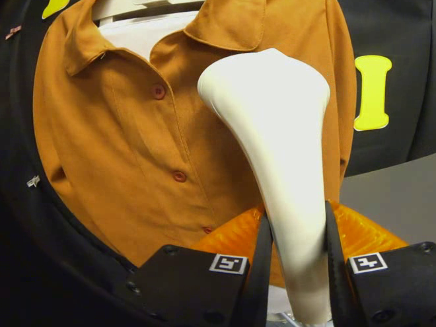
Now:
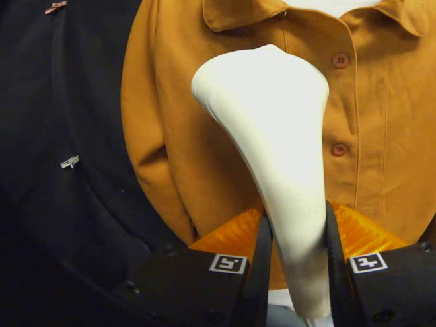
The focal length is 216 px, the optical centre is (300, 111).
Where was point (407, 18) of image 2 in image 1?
[223, 33]
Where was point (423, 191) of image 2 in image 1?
hidden
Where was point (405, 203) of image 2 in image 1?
hidden
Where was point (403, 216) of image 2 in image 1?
hidden
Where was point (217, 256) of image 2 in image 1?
on the gripper
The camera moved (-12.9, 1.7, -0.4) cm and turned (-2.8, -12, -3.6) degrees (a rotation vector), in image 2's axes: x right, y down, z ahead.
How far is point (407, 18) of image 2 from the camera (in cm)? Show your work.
Same point in image 1: (223, 33)
Lens distortion: too large to triangulate
Estimated depth: about 17.5 cm
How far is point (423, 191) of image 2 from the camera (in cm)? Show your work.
Same point in image 1: hidden, so can't triangulate
Estimated depth: about 24.1 cm
